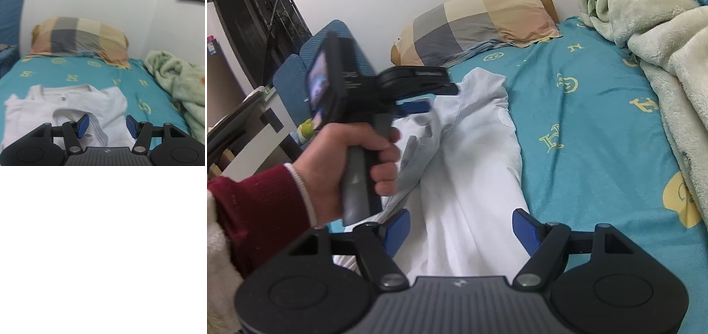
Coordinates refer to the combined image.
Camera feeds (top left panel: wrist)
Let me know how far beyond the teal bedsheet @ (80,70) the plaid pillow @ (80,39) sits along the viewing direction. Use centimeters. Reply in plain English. The plaid pillow @ (80,39) is more remote from the camera than the teal bedsheet @ (80,70) by 18.8cm.
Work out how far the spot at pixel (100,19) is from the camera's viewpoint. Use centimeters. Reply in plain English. In camera coordinates, the spot at pixel (100,19) has a depth of 89.2cm.
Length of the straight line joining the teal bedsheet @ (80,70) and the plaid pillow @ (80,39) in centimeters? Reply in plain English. The distance of the teal bedsheet @ (80,70) from the plaid pillow @ (80,39) is about 30.0cm.
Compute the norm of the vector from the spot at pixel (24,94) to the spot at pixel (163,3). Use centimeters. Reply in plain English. Going straight from the spot at pixel (24,94) to the spot at pixel (163,3) covers 134.0cm.
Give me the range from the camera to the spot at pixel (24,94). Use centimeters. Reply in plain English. From where the picture was taken, the spot at pixel (24,94) is about 28.0cm away.
